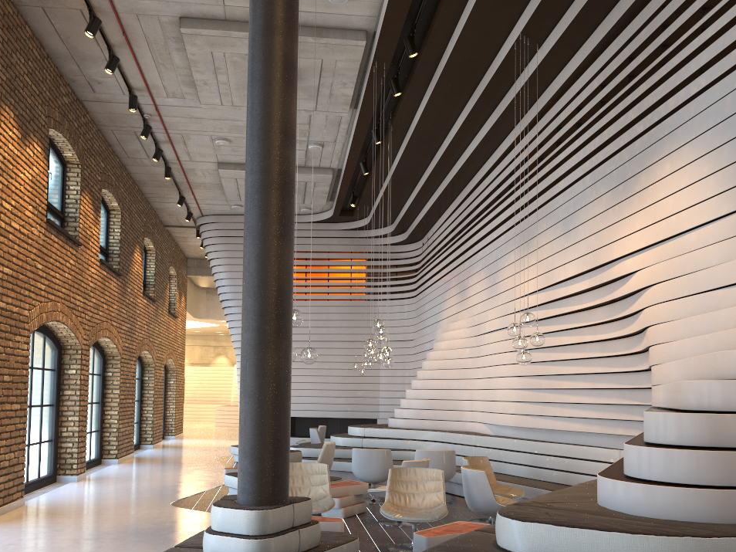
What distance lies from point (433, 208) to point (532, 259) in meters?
5.58

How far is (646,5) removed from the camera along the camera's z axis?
6774 mm

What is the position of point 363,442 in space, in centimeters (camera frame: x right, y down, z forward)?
(-7, 298, 1193)

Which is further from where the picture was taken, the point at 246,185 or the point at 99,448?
the point at 99,448

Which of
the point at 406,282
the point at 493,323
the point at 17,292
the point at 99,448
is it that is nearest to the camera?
the point at 17,292

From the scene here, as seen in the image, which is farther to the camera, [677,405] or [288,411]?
[288,411]

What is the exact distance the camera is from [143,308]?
16.3m

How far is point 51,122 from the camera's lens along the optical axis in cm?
980

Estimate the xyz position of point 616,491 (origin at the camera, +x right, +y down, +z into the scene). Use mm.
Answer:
(1311, 1130, 3504)

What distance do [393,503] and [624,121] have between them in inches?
172

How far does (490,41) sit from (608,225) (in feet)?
9.65

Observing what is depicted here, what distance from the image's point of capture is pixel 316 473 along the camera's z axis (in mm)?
7110

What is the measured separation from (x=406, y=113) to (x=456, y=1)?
3079mm

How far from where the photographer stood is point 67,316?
10.4 meters

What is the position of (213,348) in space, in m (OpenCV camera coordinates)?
(-8.67, 4.05, 37.74)

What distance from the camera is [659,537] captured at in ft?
9.55

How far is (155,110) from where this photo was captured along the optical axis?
1159cm

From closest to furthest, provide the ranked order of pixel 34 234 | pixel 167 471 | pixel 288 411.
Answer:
pixel 288 411
pixel 34 234
pixel 167 471

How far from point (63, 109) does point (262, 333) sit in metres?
7.29

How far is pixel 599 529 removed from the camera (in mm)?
3009

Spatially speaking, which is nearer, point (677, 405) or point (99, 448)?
point (677, 405)

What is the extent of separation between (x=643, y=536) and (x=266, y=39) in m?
4.15

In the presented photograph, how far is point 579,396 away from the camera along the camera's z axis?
8386 mm
